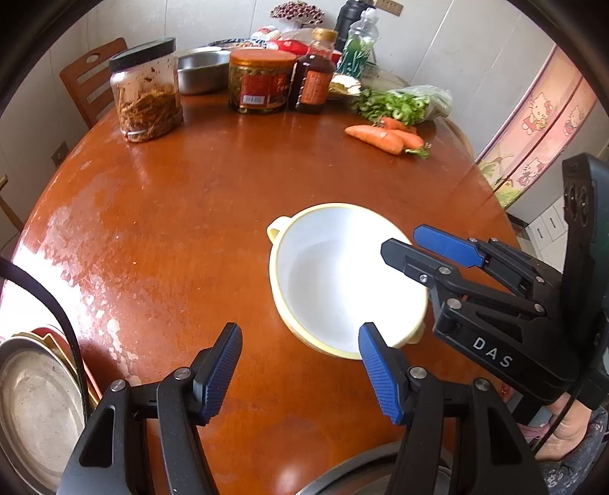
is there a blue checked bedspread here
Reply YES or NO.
NO.
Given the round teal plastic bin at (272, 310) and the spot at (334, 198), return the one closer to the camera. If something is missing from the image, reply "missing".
missing
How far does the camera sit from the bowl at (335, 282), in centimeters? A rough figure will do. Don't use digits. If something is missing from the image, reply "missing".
Eighteen centimetres.
